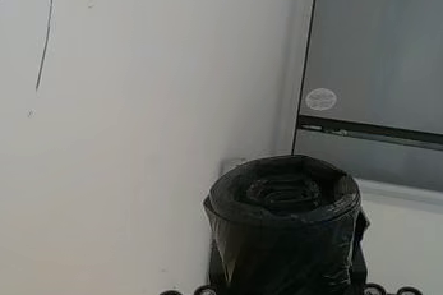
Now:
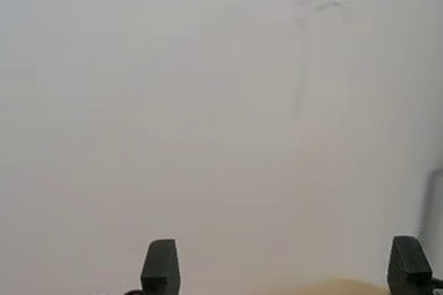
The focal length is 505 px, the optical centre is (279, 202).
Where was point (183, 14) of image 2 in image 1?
out of view
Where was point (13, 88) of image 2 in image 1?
out of view
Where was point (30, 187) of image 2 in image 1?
out of view
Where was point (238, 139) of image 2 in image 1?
[13, 115]
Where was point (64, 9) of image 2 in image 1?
out of view
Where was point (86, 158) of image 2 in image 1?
out of view
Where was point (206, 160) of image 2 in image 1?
out of view
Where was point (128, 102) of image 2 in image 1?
out of view
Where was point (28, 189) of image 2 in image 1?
out of view
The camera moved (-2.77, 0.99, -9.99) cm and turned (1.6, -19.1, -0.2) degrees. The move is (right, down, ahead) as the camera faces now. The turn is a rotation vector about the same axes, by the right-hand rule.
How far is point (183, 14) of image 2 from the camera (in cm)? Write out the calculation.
In image 1: out of view, so can't triangulate
Estimated depth ~ 49.0 cm
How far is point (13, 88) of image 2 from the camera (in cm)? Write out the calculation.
In image 1: out of view, so can't triangulate
Estimated depth ~ 37.6 cm
